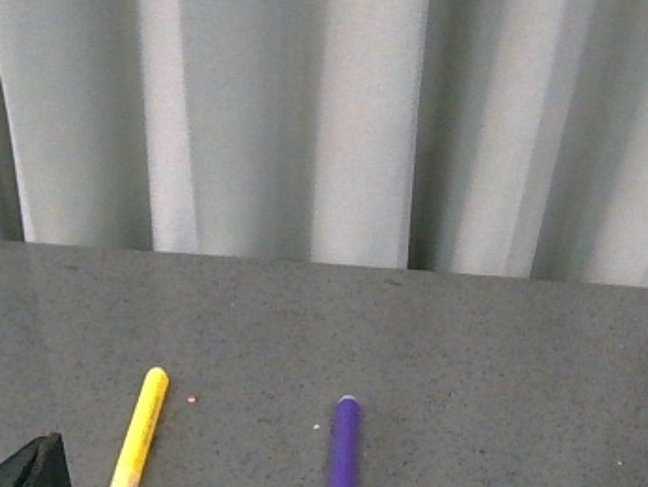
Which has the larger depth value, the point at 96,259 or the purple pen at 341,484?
The point at 96,259 is the more distant one.
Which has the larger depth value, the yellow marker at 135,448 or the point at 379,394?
The point at 379,394 is the more distant one.
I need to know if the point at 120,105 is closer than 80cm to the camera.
Yes.
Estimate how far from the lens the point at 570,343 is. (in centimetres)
Approximately 59cm.
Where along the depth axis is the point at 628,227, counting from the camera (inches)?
It's roughly 26in from the lens.
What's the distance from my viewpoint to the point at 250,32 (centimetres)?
The point at 250,32 sits about 60cm away.
